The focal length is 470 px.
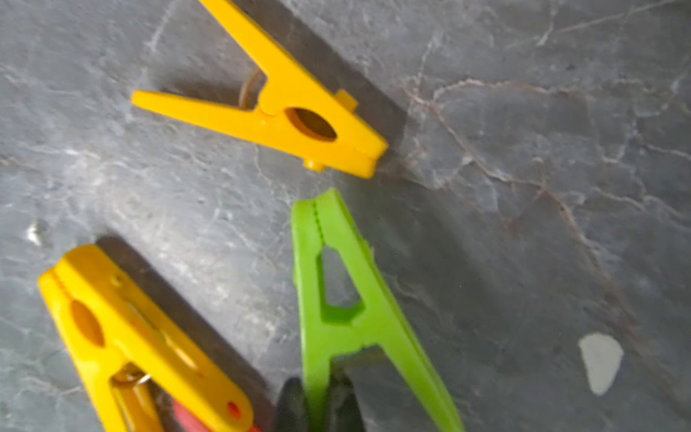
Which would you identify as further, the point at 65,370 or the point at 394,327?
the point at 65,370

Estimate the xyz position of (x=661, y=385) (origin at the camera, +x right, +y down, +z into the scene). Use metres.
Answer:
(0.065, 0.032, 0.112)

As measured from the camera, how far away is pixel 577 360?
0.112m

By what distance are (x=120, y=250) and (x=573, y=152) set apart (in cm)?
10.5

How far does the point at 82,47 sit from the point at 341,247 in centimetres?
7.8

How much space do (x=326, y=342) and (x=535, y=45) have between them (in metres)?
0.070

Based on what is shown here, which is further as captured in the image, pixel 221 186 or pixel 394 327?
pixel 221 186

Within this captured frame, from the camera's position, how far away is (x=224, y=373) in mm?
119

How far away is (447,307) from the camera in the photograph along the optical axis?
112 millimetres

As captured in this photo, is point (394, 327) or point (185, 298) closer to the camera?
point (394, 327)

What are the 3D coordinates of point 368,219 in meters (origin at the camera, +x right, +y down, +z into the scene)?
(0.005, 0.000, 0.109)

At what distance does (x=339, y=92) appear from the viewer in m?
0.103

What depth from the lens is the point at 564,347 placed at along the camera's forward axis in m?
0.112

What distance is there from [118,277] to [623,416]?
11.4 centimetres

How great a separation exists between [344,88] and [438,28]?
0.023 m

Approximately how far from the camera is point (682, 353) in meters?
0.110

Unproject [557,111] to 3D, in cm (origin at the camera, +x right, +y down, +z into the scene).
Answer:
(4.4, -2.1, 10.2)

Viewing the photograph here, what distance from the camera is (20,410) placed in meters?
0.125

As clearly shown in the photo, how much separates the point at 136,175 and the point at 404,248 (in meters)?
0.065

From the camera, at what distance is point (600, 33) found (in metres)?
0.099

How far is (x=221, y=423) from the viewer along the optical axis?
0.108 meters
